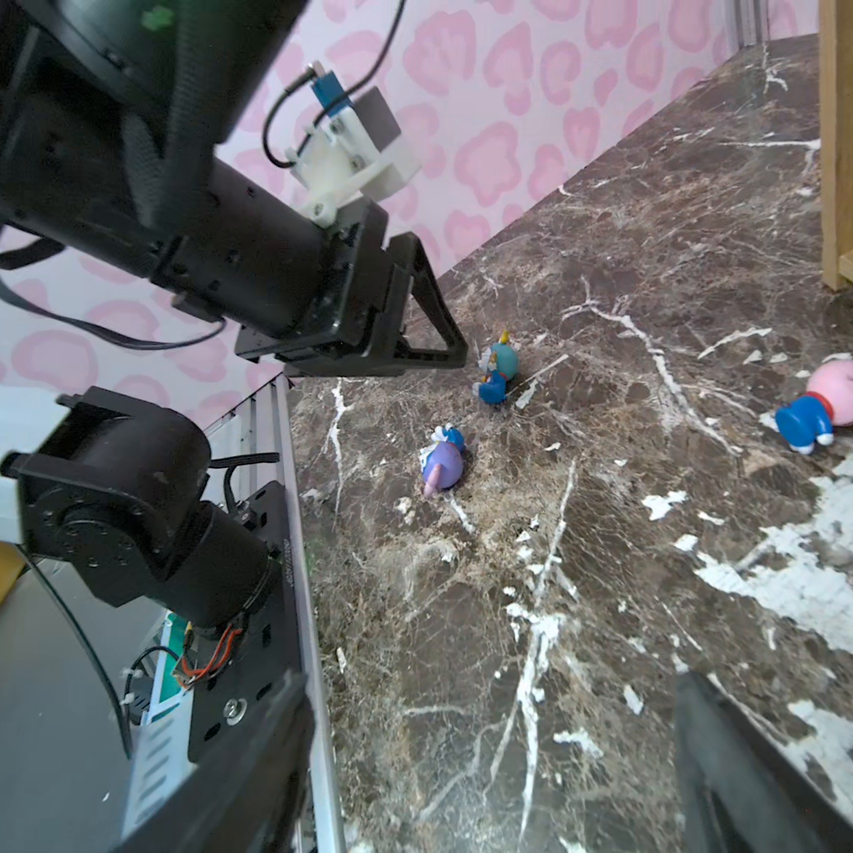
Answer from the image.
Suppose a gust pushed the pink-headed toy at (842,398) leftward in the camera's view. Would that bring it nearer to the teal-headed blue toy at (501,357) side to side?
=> yes
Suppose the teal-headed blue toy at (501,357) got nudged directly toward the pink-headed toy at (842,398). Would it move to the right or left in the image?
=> right
